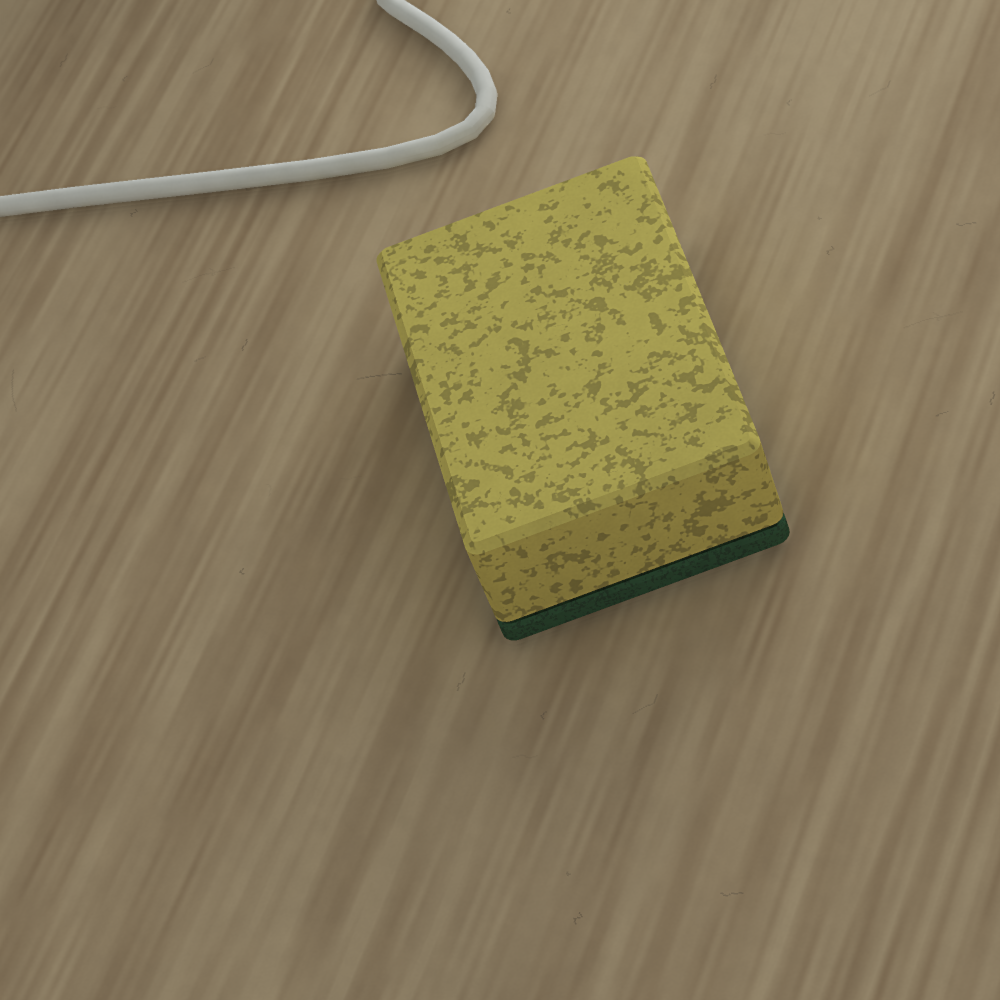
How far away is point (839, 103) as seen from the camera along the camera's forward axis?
895mm

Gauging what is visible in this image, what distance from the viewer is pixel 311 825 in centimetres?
78.6

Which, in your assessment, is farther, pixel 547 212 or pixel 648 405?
pixel 547 212

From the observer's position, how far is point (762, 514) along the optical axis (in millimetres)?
793

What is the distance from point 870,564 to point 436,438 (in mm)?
104

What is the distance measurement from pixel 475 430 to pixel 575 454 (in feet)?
0.089

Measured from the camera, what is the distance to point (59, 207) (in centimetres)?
95.1

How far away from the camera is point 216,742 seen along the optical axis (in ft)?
2.658

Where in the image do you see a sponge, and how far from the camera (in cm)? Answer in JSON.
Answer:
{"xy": [579, 399], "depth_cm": 80.2}

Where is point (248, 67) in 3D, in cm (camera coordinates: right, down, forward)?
(-7.0, -12.1, 97.2)

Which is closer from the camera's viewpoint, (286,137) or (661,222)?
(661,222)

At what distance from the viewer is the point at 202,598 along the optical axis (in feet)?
2.762

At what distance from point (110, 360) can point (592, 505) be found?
0.180 metres

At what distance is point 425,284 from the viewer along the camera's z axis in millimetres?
842

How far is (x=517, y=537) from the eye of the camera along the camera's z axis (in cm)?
78.1

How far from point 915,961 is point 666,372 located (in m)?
0.156

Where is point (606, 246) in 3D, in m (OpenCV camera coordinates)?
(0.025, -0.061, 0.833)

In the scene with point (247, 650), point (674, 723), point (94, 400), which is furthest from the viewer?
point (94, 400)
